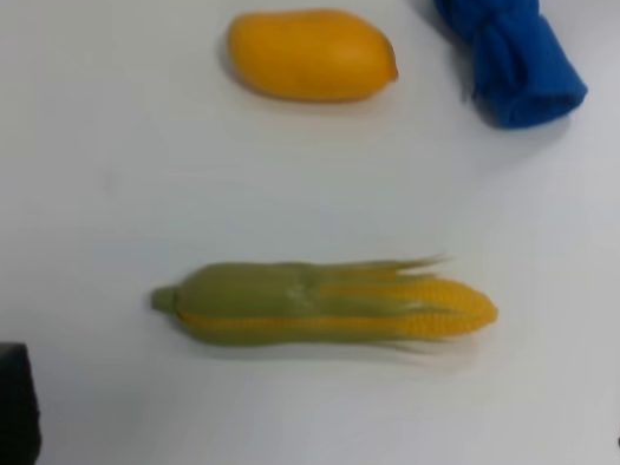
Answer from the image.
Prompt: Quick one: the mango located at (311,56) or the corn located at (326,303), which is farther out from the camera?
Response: mango

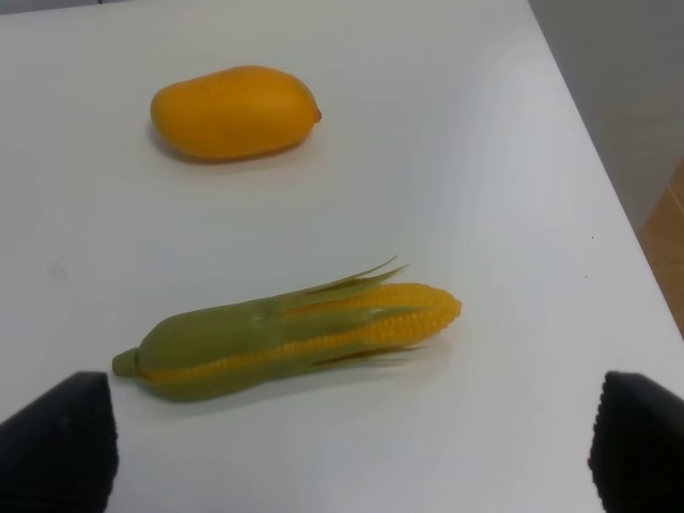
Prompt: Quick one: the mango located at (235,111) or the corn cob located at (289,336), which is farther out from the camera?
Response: mango

